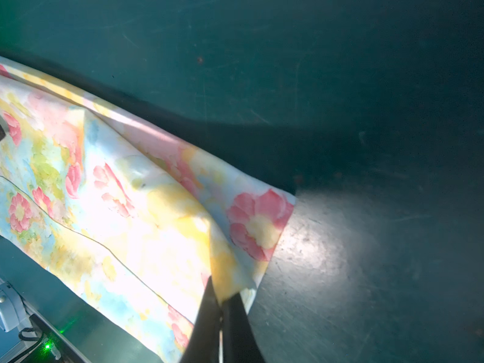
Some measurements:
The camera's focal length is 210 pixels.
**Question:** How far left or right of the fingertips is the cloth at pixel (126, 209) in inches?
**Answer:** 2.6in to the left

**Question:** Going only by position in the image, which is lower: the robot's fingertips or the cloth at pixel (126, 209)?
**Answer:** the robot's fingertips

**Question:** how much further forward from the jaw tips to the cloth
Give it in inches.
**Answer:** 2.6in

